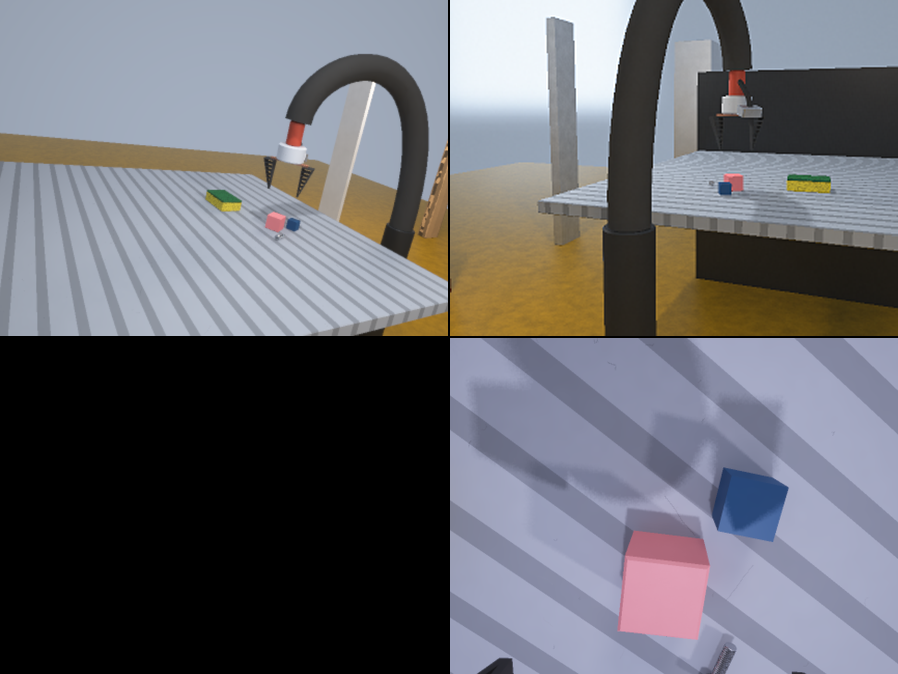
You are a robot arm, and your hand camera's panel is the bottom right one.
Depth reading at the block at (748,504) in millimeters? ~171 millimetres
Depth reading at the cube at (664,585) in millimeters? ~168 millimetres
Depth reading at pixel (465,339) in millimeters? ~179 millimetres
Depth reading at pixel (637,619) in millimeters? ~173 millimetres
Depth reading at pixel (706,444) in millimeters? ~192 millimetres
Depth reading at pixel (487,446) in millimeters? ~193 millimetres
